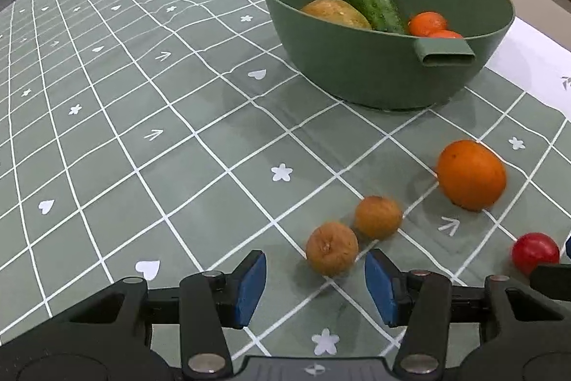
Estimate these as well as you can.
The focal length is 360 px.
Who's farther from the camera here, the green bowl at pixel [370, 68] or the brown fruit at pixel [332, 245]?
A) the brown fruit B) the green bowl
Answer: B)
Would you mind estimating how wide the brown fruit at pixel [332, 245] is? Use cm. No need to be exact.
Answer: 3 centimeters
